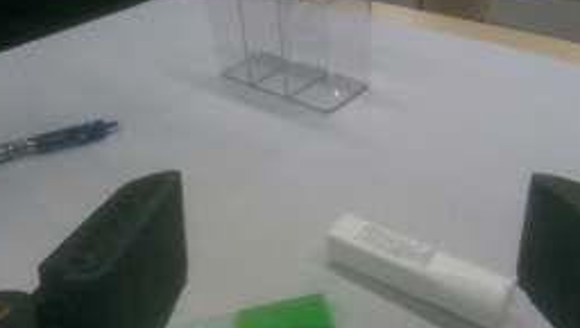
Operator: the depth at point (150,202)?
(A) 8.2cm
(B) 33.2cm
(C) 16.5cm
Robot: (A)
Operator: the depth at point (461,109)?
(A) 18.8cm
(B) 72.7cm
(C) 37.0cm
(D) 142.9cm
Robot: (C)
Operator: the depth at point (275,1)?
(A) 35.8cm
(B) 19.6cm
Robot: (A)
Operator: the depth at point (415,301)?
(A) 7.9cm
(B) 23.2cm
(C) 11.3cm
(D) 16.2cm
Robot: (B)
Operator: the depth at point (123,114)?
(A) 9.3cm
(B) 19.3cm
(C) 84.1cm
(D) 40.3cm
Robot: (D)
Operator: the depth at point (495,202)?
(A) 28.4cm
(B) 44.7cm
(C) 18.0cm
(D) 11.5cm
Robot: (A)
